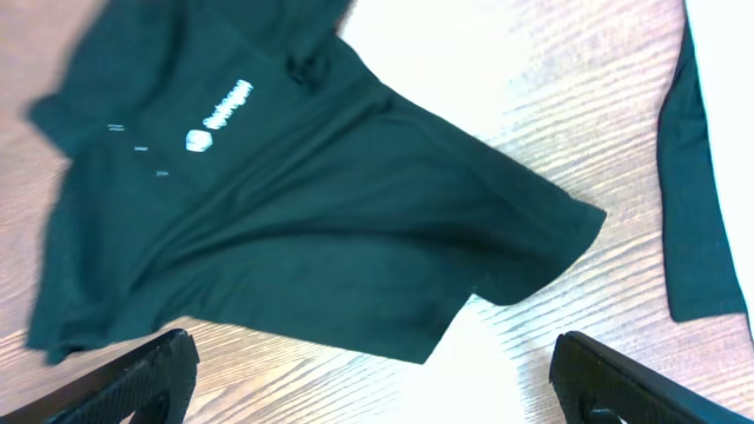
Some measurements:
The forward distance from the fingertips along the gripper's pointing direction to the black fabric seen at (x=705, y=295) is 217 millimeters.
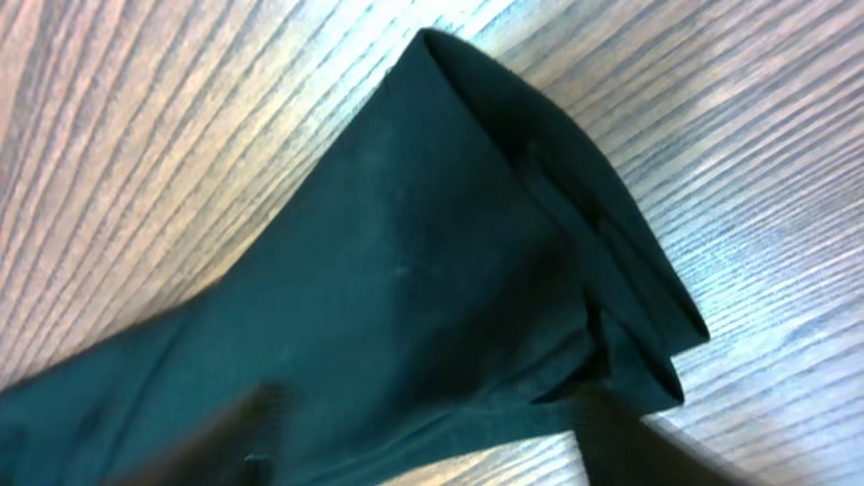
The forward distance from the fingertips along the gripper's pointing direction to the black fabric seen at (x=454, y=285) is 89 millimeters.
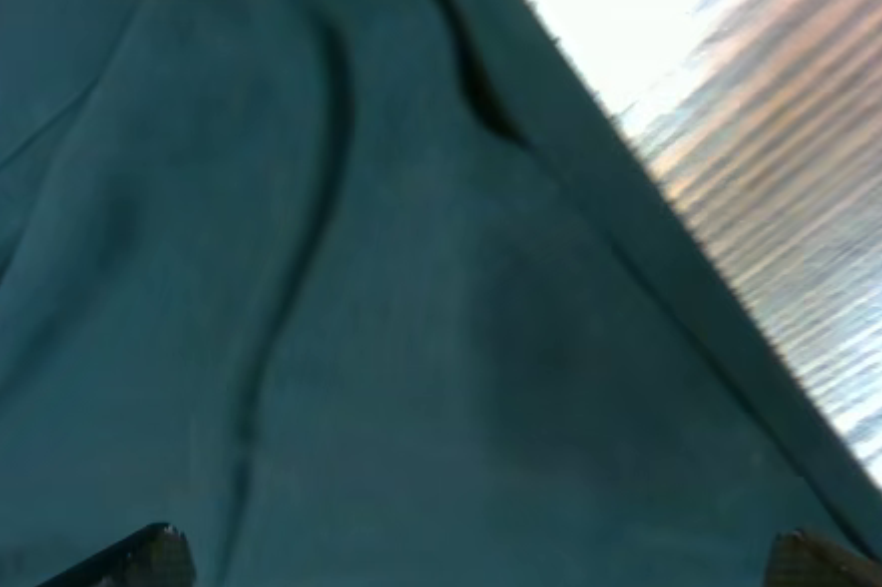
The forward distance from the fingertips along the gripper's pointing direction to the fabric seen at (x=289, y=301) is 118 millimeters.
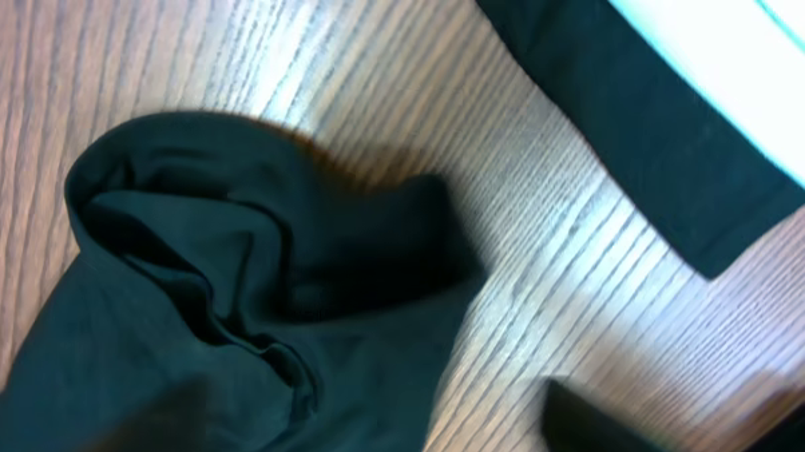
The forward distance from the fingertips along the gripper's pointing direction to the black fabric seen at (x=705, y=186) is 134 millimeters.
